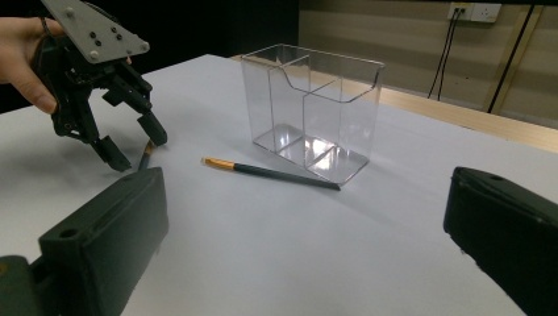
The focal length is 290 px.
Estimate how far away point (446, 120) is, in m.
0.401
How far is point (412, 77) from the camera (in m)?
1.438
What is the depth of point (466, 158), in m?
0.293
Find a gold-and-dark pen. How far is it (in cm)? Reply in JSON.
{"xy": [216, 162], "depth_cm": 30.1}
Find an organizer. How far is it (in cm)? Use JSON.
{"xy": [311, 136], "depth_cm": 26.1}
